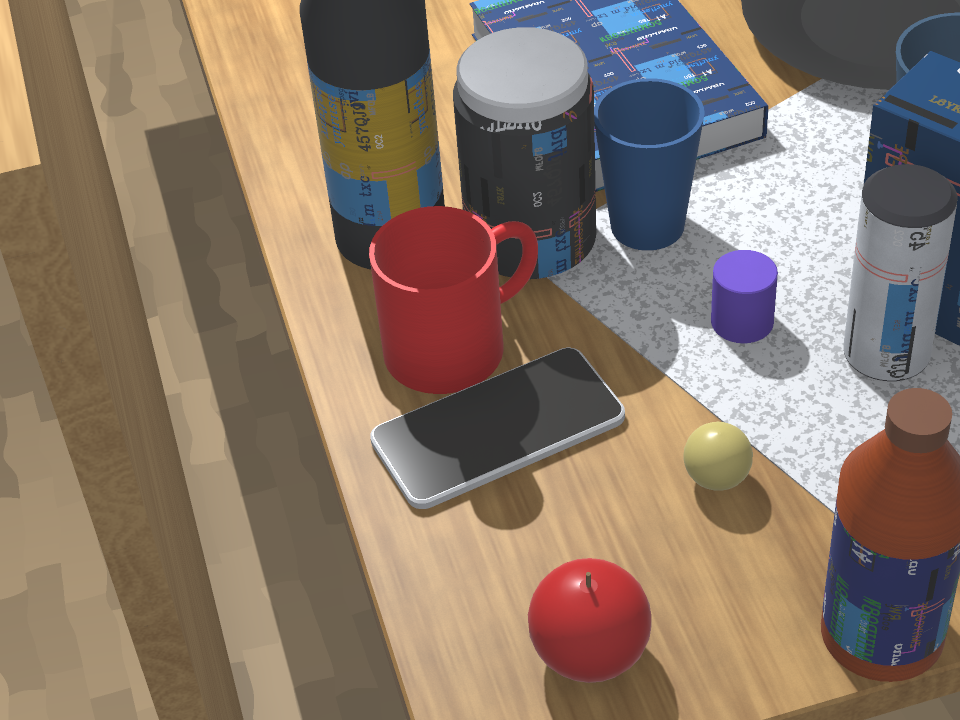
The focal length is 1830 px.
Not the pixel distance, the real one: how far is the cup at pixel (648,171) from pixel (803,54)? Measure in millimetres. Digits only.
240

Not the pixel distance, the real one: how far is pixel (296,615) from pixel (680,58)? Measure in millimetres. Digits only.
770

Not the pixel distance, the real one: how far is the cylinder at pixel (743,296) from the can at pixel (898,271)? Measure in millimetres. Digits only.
106

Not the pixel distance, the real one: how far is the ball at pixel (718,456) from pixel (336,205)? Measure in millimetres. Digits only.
315

